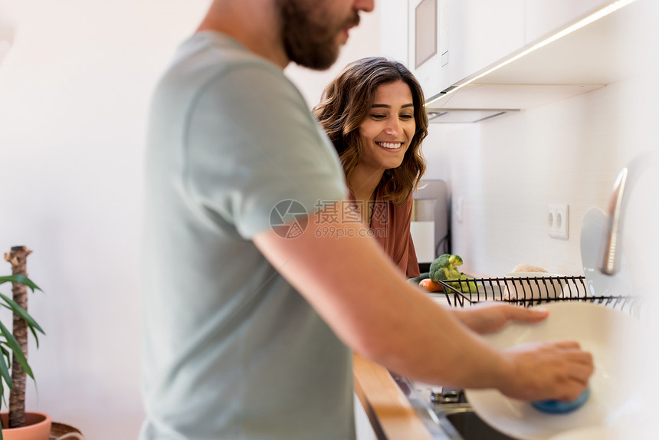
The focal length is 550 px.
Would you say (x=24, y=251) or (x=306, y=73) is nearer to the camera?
(x=24, y=251)

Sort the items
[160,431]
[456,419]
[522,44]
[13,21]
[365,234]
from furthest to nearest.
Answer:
[13,21], [522,44], [456,419], [160,431], [365,234]

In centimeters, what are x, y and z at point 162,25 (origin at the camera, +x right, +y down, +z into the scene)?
(-68, -79, 224)

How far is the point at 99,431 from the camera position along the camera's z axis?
7.57ft

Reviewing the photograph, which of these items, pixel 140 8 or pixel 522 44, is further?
pixel 140 8

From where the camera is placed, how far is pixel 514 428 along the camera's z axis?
52 cm

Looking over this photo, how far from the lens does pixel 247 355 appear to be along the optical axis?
495mm

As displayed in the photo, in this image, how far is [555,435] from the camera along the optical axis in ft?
1.66

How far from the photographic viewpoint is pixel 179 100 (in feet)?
1.37

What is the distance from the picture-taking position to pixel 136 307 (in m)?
2.30

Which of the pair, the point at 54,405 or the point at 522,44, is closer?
the point at 522,44

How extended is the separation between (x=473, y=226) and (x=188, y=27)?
1.40 metres

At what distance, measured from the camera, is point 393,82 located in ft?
4.79

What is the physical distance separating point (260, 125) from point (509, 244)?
5.13 feet

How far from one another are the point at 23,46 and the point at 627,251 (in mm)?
2258

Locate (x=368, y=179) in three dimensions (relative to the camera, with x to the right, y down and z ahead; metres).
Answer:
(0.11, -0.11, 1.55)

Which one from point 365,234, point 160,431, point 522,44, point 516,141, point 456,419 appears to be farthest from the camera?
point 516,141

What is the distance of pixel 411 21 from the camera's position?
5.30ft

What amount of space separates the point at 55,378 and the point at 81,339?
0.61ft

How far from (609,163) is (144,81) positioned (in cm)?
177

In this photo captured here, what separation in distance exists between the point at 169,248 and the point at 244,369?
0.13 m

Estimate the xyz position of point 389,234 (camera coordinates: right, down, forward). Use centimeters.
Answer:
(17, 4, 155)

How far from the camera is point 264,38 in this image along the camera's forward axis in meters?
0.51
